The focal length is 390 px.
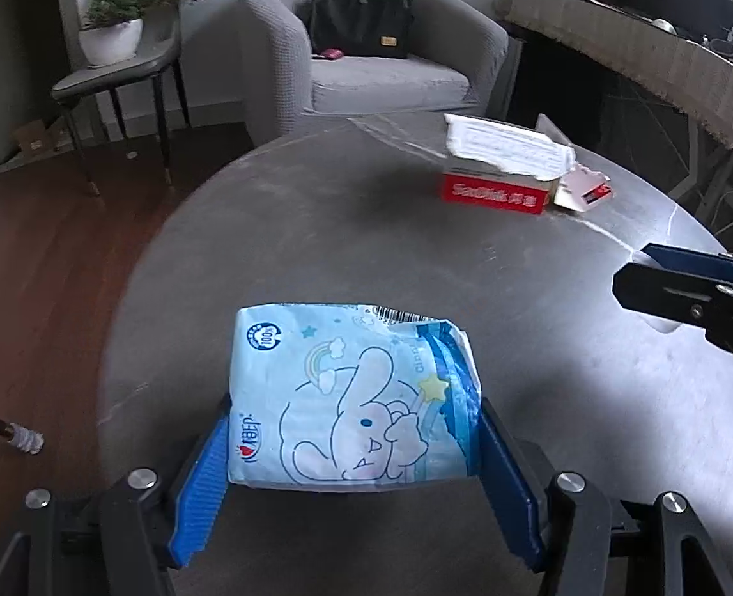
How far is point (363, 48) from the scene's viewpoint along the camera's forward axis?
102.6 cm

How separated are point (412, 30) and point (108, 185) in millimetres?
1179

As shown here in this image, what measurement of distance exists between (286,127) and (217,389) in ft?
2.780

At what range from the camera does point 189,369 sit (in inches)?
6.00

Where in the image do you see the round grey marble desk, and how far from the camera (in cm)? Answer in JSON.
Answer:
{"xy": [358, 235], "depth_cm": 21.6}

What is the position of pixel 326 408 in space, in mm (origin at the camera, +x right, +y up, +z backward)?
(-11, -30, -103)

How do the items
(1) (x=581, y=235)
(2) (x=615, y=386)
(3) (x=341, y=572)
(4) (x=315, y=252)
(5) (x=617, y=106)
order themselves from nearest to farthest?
(3) (x=341, y=572) → (2) (x=615, y=386) → (4) (x=315, y=252) → (1) (x=581, y=235) → (5) (x=617, y=106)

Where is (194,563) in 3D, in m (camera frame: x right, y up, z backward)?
(-0.057, -0.090, -0.101)

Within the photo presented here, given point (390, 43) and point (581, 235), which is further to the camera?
point (390, 43)

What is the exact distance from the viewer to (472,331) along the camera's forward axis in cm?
17.7

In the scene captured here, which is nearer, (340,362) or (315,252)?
(340,362)

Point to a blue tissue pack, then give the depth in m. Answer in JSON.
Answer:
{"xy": [355, 398], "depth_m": 0.105}

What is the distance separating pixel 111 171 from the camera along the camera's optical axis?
1.212m

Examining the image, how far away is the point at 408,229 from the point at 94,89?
1.175 metres

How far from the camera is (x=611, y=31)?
2.448 ft

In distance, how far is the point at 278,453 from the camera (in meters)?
0.097

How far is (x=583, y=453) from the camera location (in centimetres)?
13.7

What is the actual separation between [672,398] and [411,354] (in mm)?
157

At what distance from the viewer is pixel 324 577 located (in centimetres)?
10.4
